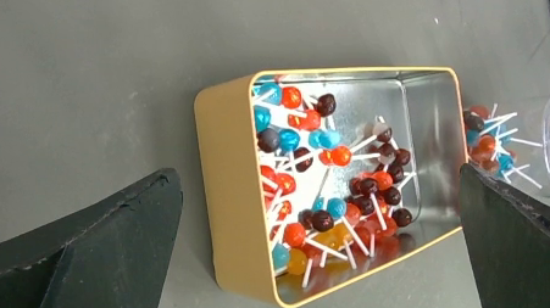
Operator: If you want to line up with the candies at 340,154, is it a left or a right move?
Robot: right
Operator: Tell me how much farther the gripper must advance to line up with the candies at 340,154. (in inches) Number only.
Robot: 4.1
